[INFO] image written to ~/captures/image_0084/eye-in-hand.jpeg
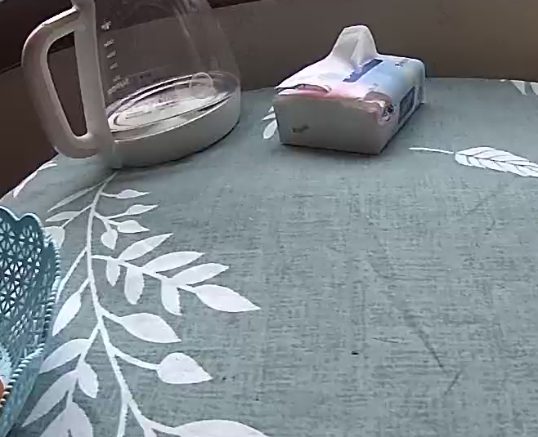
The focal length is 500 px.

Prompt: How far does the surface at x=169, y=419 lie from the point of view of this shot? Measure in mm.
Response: The range from the camera to the surface at x=169, y=419 is 203 mm.

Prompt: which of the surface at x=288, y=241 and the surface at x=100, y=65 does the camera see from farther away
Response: Between the surface at x=288, y=241 and the surface at x=100, y=65, the more distant from the lens is the surface at x=100, y=65.

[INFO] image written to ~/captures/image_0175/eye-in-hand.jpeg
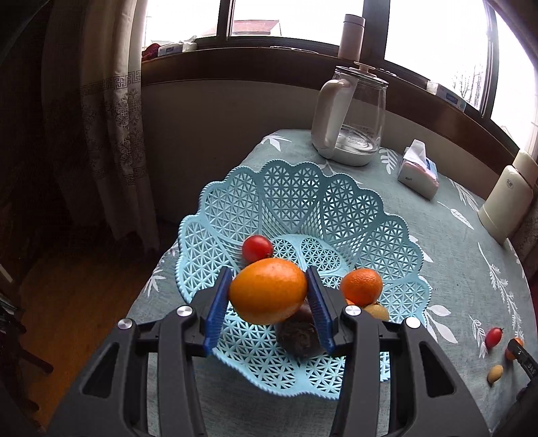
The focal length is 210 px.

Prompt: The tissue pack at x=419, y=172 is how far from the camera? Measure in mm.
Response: The tissue pack at x=419, y=172 lies at roughly 324 mm from the camera.

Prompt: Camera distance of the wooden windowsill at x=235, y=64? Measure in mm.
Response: The camera is separated from the wooden windowsill at x=235, y=64 by 506 mm.

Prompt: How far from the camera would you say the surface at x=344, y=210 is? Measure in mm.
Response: The camera is separated from the surface at x=344, y=210 by 225 mm.

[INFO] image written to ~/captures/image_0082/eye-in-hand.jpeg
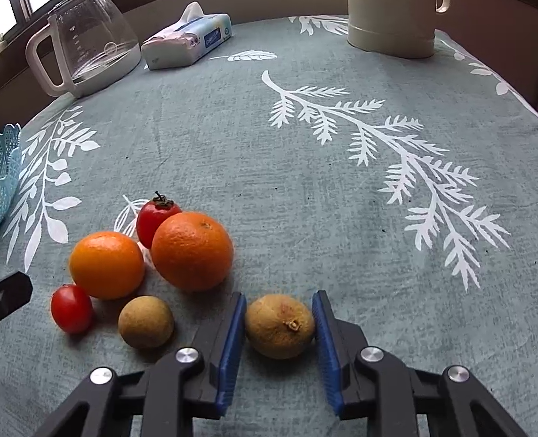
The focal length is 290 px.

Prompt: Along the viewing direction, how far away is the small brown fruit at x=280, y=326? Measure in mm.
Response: Looking through the camera, the small brown fruit at x=280, y=326 is about 102 mm away.

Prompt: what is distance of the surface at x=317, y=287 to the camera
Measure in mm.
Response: Looking through the camera, the surface at x=317, y=287 is about 131 mm away.

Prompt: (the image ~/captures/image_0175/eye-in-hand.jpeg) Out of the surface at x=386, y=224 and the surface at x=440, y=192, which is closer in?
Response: In the depth comparison of the surface at x=386, y=224 and the surface at x=440, y=192, the closer one is the surface at x=386, y=224.

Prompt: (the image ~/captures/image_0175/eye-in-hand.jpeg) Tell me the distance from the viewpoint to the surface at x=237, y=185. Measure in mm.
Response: The surface at x=237, y=185 lies at roughly 193 mm from the camera.

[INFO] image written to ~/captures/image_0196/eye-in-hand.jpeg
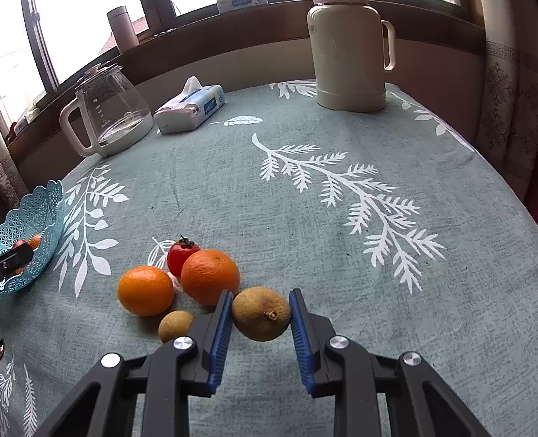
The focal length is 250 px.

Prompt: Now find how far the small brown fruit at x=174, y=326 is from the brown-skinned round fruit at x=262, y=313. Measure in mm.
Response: The real-world distance between the brown-skinned round fruit at x=262, y=313 and the small brown fruit at x=174, y=326 is approximately 66 mm.

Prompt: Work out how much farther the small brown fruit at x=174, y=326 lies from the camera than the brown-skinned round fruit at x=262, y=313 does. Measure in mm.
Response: The depth gap between the brown-skinned round fruit at x=262, y=313 and the farther small brown fruit at x=174, y=326 is 30 mm.

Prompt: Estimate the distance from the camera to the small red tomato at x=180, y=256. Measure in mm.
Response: The small red tomato at x=180, y=256 is at a depth of 169 mm.

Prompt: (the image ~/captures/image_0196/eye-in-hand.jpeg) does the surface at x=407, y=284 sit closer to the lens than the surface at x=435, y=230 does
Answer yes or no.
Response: yes

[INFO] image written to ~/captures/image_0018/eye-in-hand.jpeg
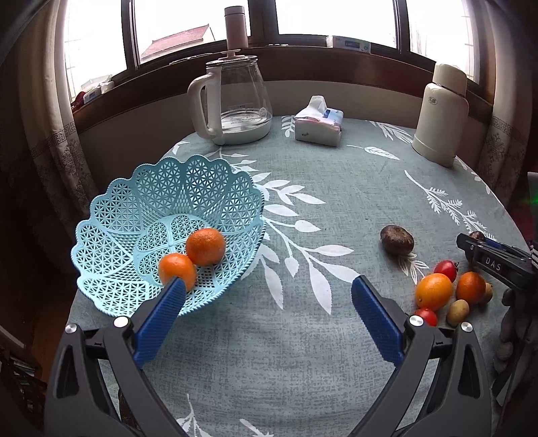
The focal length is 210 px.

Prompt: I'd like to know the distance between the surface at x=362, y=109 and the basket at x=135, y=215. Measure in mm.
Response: The estimated distance from the basket at x=135, y=215 to the surface at x=362, y=109 is 686 mm.

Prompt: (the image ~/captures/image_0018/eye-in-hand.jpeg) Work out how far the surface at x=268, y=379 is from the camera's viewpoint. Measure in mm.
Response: The distance from the camera to the surface at x=268, y=379 is 122 mm.

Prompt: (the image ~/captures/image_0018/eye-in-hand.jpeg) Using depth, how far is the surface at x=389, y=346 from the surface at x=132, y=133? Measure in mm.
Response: The surface at x=132, y=133 lies at a distance from the surface at x=389, y=346 of about 879 mm.

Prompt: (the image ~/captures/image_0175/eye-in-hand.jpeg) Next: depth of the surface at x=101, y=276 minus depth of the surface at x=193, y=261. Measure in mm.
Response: From the viewpoint, the surface at x=101, y=276 is farther than the surface at x=193, y=261 by approximately 703 mm.

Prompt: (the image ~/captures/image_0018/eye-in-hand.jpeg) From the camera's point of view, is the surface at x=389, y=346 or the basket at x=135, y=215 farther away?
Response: Seen from the camera, of the basket at x=135, y=215 and the surface at x=389, y=346 the further one is the basket at x=135, y=215.

